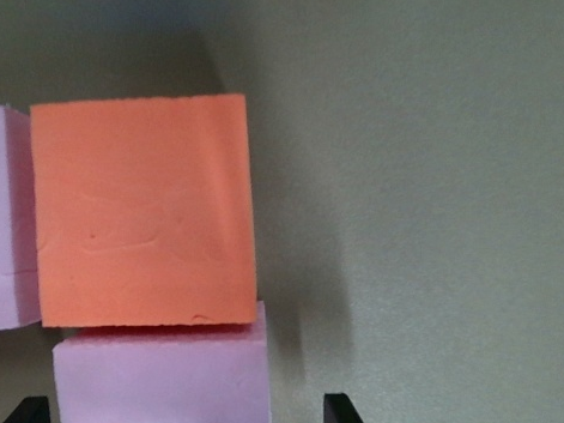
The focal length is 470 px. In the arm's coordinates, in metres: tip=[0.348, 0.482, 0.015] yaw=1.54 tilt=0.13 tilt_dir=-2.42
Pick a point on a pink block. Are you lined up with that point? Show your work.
Pink block: pixel (162, 422)
Spot straight below the gripper: (187, 400)
Gap right in the image ≈ -0.001 m
Gap up in the image ≈ 0.010 m, ignoring height (the point only appears below the landing spot because of the viewpoint)
Image right, in the arm's axes = (cos(yaw), sin(yaw)) = (cos(1.54), sin(1.54)) = (0.031, 1.000)
Image up, in the arm's axes = (-sin(yaw), cos(yaw)) = (-1.000, 0.031)
Move = gap right * image right + gap up * image up = -0.001 * (0.031, 1.000) + 0.010 * (-1.000, 0.031) = (-0.010, -0.001) m
Target = tip + move = (0.348, 0.482) + (-0.010, -0.001) = (0.338, 0.481) m
Distance to move = sqrt((-0.010)^2 + (-0.001)^2) = 0.010 m
Lined up (within 0.02 m)? 0.010 < 0.02, so yes
